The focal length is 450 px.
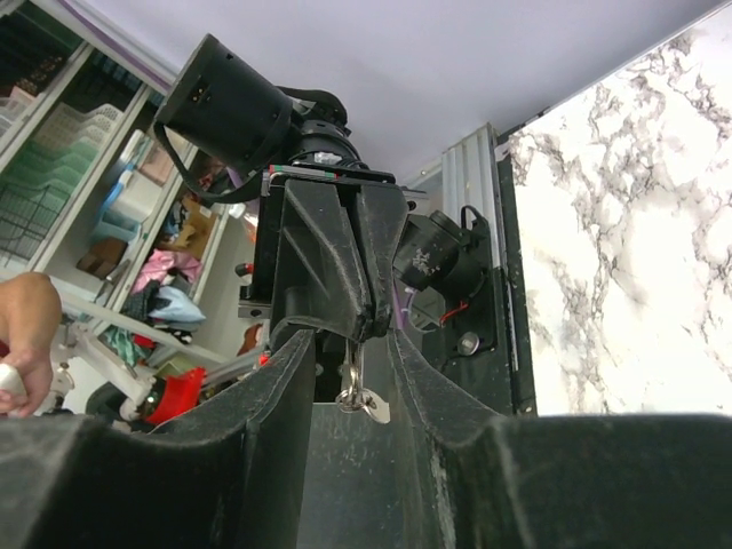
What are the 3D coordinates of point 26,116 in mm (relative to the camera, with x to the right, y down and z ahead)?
(-1424, -669, 1846)

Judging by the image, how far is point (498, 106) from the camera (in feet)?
2.289

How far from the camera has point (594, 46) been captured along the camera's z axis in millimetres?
602

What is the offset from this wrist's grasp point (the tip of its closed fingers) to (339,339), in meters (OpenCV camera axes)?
(-0.010, 0.014, 0.094)

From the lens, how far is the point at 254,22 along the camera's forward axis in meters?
0.619

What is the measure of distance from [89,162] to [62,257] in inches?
18.25

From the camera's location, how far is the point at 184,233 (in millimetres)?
2254

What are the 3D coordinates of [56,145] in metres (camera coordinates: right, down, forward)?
(-1.432, -0.601, 2.033)

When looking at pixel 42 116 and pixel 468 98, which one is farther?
pixel 42 116

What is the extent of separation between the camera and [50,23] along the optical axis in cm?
202.4

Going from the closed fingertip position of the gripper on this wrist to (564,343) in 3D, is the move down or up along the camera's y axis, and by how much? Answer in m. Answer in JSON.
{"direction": "down", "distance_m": 0.049}

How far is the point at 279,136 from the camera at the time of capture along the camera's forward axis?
260mm

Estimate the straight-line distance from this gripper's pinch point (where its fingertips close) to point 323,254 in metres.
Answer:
0.048

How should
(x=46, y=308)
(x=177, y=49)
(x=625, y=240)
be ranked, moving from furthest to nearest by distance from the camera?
1. (x=46, y=308)
2. (x=177, y=49)
3. (x=625, y=240)

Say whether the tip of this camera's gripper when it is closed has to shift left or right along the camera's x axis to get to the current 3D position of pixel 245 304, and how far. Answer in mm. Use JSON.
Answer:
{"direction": "left", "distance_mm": 62}

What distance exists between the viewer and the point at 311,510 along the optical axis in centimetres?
61.8

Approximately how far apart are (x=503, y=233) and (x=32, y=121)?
2102mm

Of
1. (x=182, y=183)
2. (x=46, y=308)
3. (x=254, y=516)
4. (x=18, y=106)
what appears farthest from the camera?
(x=182, y=183)

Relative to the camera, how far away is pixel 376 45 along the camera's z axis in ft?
2.080

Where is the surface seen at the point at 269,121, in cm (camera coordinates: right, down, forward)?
(-5.7, -8.8, 25.4)

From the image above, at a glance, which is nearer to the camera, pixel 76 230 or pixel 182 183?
pixel 76 230

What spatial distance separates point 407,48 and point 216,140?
47.8 cm

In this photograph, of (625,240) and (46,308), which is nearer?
(625,240)

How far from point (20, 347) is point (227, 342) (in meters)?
1.514

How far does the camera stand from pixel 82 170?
6.702 ft

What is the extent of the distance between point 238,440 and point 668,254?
47.4cm

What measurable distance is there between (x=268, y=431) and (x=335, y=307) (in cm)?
8.6
